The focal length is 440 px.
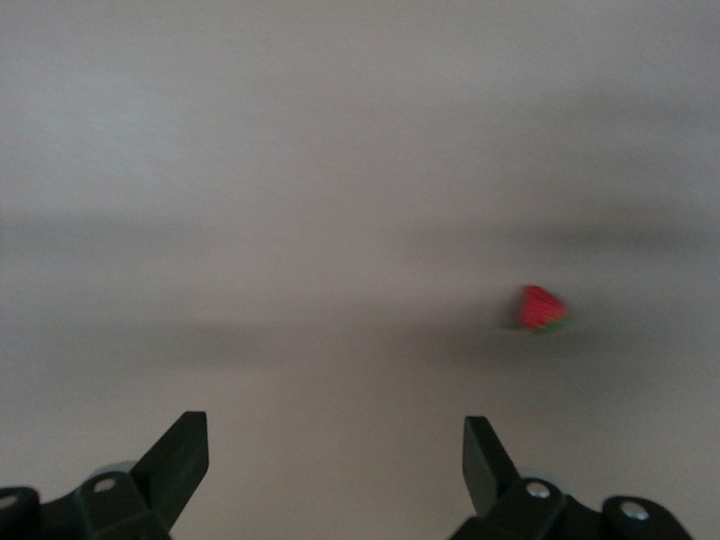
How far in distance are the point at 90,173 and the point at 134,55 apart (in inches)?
3.38

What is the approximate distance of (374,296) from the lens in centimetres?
33.0

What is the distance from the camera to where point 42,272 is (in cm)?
31.5

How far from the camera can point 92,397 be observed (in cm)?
33.6

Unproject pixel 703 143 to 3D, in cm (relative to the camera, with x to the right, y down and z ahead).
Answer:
(25.1, -9.7, 31.9)

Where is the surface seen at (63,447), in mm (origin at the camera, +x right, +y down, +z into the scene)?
(-239, 137, 344)

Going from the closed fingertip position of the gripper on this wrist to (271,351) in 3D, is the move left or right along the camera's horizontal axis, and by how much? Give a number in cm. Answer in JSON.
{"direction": "left", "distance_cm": 6.0}

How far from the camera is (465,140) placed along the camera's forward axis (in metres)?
0.309

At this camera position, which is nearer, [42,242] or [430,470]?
[42,242]

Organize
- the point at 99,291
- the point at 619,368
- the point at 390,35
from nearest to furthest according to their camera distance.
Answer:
1. the point at 390,35
2. the point at 99,291
3. the point at 619,368

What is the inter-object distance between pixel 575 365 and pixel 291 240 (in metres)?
0.247

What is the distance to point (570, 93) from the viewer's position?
1.001ft

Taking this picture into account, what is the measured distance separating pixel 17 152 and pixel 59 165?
2.8cm

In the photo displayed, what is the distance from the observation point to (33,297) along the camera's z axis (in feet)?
1.045

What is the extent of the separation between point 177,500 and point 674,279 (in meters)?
0.375

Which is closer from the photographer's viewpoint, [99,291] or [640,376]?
[99,291]

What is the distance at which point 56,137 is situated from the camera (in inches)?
11.68

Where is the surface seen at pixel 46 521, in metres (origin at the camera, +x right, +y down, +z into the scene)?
(-0.072, 0.056, 0.099)

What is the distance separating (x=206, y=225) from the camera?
31.3 cm

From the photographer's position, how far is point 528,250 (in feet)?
1.081

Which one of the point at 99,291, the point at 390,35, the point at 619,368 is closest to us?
the point at 390,35

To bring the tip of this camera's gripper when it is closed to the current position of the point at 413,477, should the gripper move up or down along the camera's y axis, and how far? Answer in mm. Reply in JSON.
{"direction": "down", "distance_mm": 107}

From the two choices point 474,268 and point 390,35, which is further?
point 474,268

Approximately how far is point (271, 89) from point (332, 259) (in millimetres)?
124

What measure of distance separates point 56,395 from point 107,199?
160 millimetres

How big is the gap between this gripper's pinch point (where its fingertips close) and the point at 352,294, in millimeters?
171

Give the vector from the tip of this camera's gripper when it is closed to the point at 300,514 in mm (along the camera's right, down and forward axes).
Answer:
(-42, 140, 200)
